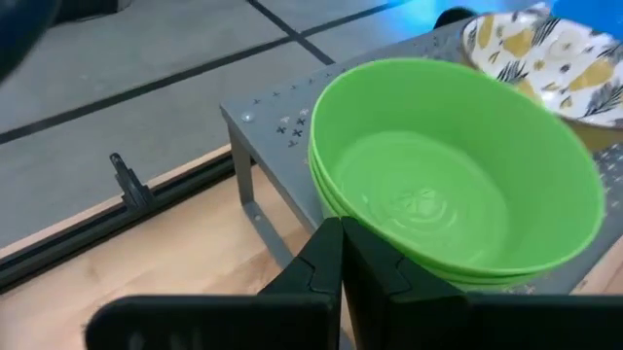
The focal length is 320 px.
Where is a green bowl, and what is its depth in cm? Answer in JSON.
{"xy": [446, 157], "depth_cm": 18.1}
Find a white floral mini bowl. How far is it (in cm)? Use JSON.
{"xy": [541, 52], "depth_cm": 23.4}
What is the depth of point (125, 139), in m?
1.507
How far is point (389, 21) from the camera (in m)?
2.332
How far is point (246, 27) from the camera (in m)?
2.170
